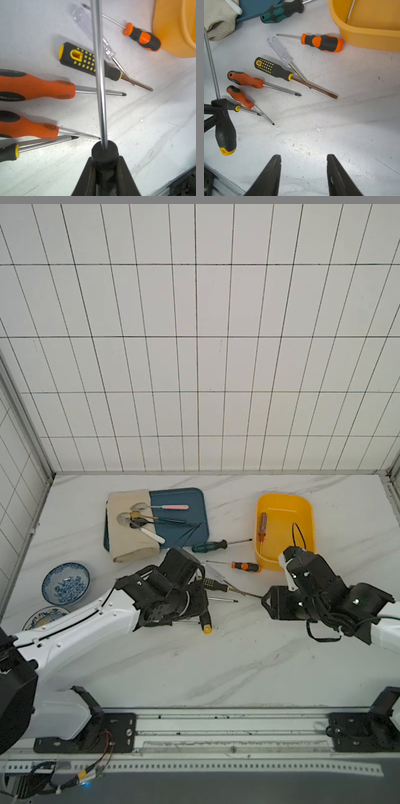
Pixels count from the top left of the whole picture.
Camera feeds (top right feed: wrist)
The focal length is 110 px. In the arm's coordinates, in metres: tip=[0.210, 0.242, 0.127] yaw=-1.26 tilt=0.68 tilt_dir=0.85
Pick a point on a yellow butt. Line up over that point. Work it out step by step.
Yellow butt: at (225, 134)
Spot straight below the gripper: (328, 134)
Gap right in the image ≈ -0.131 m
Gap up in the image ≈ 0.007 m
Image right, in the arm's axes = (cos(yaw), sin(yaw)) = (cos(-1.26), sin(-1.26)) = (0.306, -0.952)
Image up, in the arm's axes = (-sin(yaw), cos(yaw)) = (0.952, 0.306)
Move = gap right * image right + gap up * image up = -0.131 * (0.306, -0.952) + 0.007 * (0.952, 0.306) = (-0.033, 0.127) m
New position = tip + move = (0.210, 0.242) + (-0.033, 0.127) = (0.177, 0.369) m
Distance to move = sqrt((-0.033)^2 + 0.127^2) = 0.131 m
Lined up before moving (within 0.02 m)? 0.131 >= 0.02, so no
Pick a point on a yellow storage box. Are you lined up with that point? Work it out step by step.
Yellow storage box: at (397, 33)
Spot straight below the gripper: (328, 134)
Gap right in the image ≈ 0.088 m
Gap up in the image ≈ 0.117 m
Image right, in the arm's axes = (cos(yaw), sin(yaw)) = (cos(-1.26), sin(-1.26)) = (0.306, -0.952)
Image up, in the arm's axes = (-sin(yaw), cos(yaw)) = (0.952, 0.306)
Move = gap right * image right + gap up * image up = 0.088 * (0.306, -0.952) + 0.117 * (0.952, 0.306) = (0.138, -0.048) m
New position = tip + move = (0.210, 0.242) + (0.138, -0.048) = (0.348, 0.194) m
Distance to move = sqrt(0.138^2 + (-0.048)^2) = 0.146 m
Lined up (within 0.02 m)? 0.146 >= 0.02, so no
